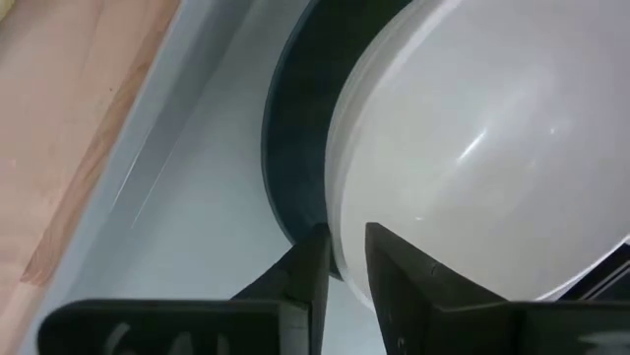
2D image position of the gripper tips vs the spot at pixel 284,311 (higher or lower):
higher
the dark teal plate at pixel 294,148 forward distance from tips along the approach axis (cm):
3
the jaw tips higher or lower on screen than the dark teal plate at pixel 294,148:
lower
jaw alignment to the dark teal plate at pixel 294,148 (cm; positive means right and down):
[-2, -2]
